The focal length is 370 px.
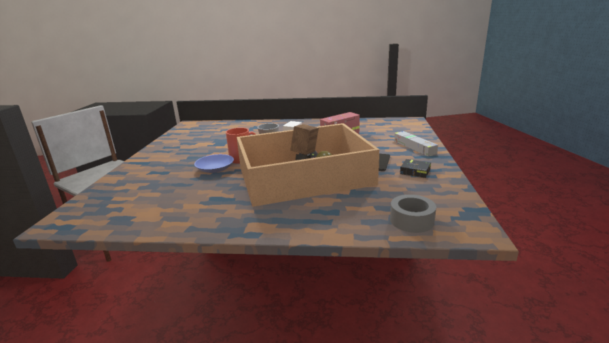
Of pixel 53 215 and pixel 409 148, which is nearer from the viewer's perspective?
pixel 53 215

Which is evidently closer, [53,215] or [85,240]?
[85,240]

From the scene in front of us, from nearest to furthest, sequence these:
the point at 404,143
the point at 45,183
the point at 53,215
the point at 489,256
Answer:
the point at 489,256
the point at 53,215
the point at 404,143
the point at 45,183

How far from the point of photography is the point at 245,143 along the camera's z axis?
4.233 ft

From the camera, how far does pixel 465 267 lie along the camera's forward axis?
6.772 ft

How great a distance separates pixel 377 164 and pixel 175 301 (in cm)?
140.1

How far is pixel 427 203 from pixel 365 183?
23.9 cm

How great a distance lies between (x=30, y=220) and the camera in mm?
1982

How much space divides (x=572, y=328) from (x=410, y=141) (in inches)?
46.31

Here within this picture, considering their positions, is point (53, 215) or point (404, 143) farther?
point (404, 143)

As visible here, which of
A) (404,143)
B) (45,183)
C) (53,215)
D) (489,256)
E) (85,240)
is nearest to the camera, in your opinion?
(489,256)

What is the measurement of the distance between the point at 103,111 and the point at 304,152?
1.85 m

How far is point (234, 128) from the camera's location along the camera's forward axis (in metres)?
1.40

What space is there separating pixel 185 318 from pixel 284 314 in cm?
49.0

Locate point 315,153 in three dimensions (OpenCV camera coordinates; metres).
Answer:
(0.036, -0.061, 1.243)

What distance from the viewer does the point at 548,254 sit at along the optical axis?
2.13m

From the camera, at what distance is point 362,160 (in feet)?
3.63

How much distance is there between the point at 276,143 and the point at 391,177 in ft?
1.38

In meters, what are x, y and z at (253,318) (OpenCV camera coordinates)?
(-0.252, 0.721, 1.798)

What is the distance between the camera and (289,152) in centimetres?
134.7

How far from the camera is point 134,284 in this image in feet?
6.78

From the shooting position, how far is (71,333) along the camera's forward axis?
1.76 metres

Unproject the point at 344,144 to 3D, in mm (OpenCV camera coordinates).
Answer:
(151, -100, 1364)
